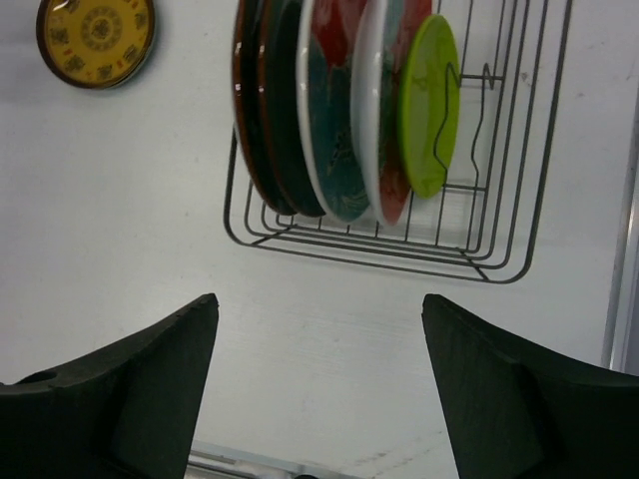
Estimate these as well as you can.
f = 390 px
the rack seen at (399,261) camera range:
16.4 inches
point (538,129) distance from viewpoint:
15.4 inches
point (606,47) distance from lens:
15.0 inches
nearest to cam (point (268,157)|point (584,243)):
point (268,157)
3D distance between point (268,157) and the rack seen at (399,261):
8.6 inches
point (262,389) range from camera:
17.6 inches
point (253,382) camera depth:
17.7 inches
